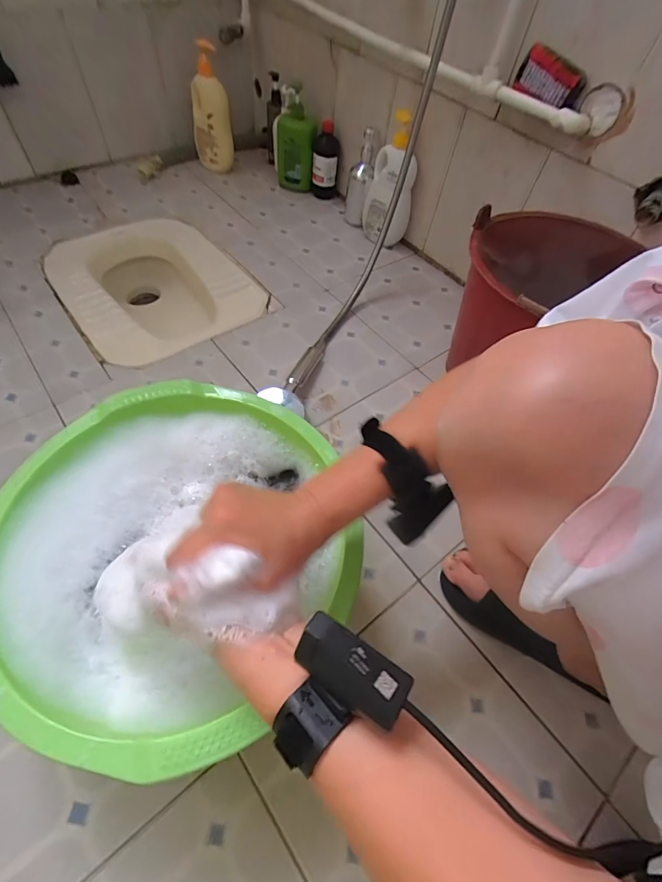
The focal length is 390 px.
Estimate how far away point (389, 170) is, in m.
0.894
